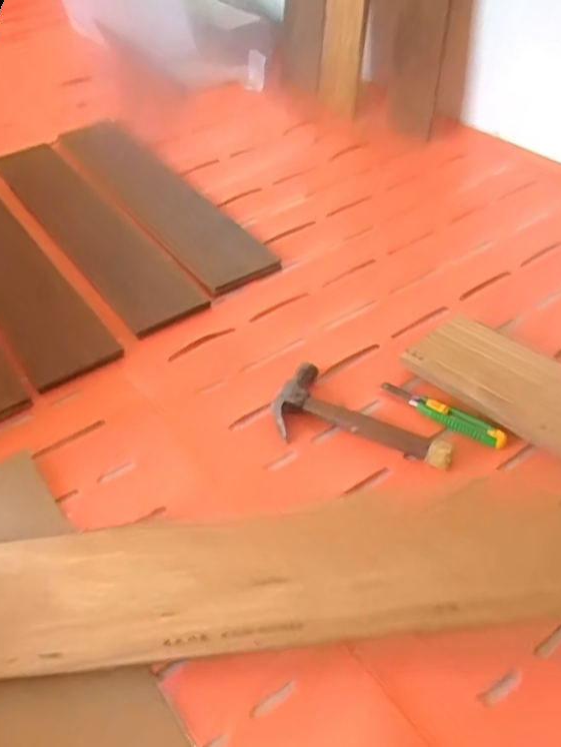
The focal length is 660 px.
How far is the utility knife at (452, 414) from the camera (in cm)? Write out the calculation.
Opposite edges: (382, 387), (507, 441)
True span across the view ≈ 20.5 cm
Apparent span = √((507 − 382)² + (441 − 387)²) = 136 px
Distance = focal length × true span / apparent span = 660 × 20.5 / 136 = 99.5 cm
